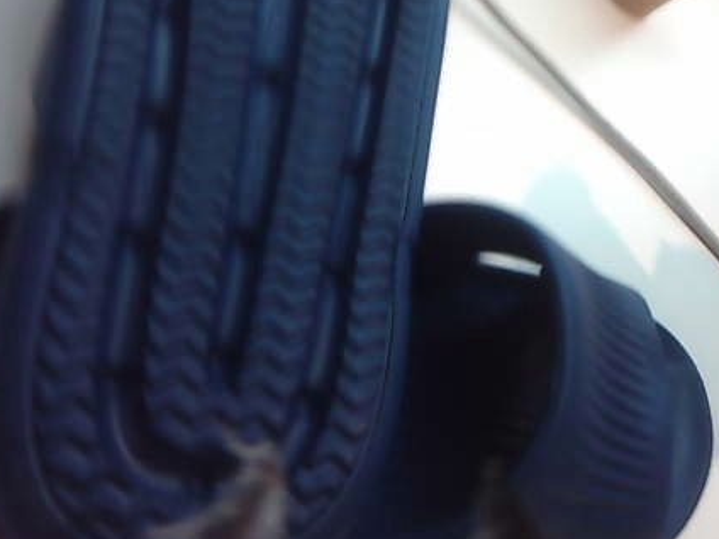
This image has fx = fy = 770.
**Question:** remaining TCP advance to the slipper near (204, 285)? Answer in a sentence.
**Answer:** Only counting the approach direction, the slipper near (204, 285) is forward of the fingertip plane by 0.076 metres.

**Question:** For alignment with the slipper near (204, 285), is a left correction of the hand required?
**Answer:** Yes.

